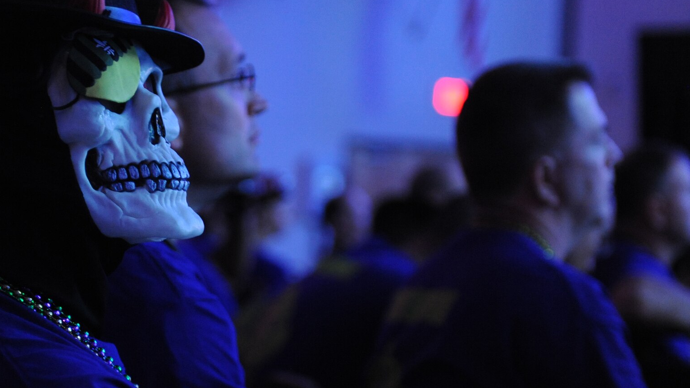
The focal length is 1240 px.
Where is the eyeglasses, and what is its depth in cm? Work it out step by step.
Pixel: (236, 79)
Edge pixels: (164, 94), (253, 76)
Span in the image = sqrt((253 - 164)^2 + (94 - 76)^2) = 91 px
Real span: about 11.1 cm
Distance from the camera = focal length * real span / span in the image = 1240 * 11.1 / 91 = 151.3 cm
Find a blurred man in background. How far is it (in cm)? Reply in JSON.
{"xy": [521, 308], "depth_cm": 166.8}
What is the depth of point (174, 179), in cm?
115.9
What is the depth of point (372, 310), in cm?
248.3
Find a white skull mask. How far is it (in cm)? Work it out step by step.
Pixel: (125, 156)
Edge pixels: (68, 37), (167, 237)
Span in the image = sqrt((167 - 68)^2 + (237 - 37)^2) = 223 px
Real span: about 20.2 cm
Distance from the camera = focal length * real span / span in the image = 1240 * 20.2 / 223 = 112.3 cm
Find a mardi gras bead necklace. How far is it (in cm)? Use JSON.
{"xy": [51, 314], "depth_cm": 108.8}
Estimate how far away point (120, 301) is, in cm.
128.8
